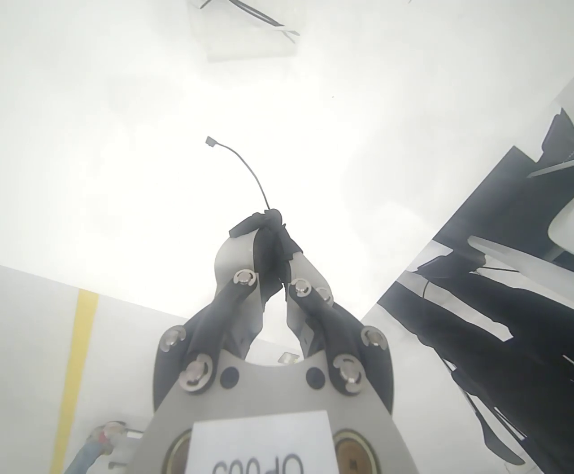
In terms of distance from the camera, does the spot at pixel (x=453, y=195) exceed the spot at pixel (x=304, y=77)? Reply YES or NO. YES
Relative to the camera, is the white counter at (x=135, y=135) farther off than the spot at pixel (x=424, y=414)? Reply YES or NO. NO
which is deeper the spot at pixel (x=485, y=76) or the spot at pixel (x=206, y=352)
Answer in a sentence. Between the spot at pixel (x=485, y=76) and the spot at pixel (x=206, y=352), the greater distance from the camera belongs to the spot at pixel (x=485, y=76).
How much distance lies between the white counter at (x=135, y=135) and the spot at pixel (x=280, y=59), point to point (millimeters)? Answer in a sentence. In the real scene, the white counter at (x=135, y=135) and the spot at pixel (x=280, y=59) are separated by 179 mm, point to point.
